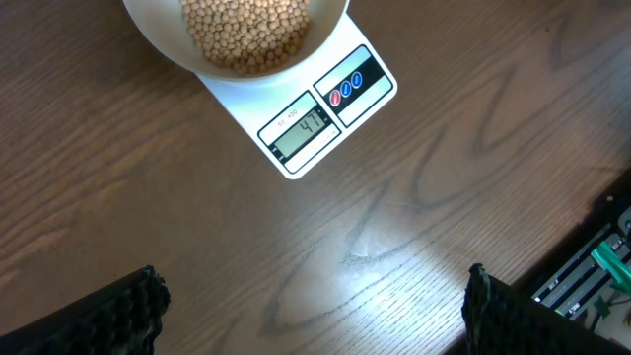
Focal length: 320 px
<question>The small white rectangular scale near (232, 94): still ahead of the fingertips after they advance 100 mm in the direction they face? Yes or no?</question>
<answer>yes</answer>
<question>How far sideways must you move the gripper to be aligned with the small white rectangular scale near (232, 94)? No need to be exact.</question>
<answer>Something like 82 mm left.</answer>
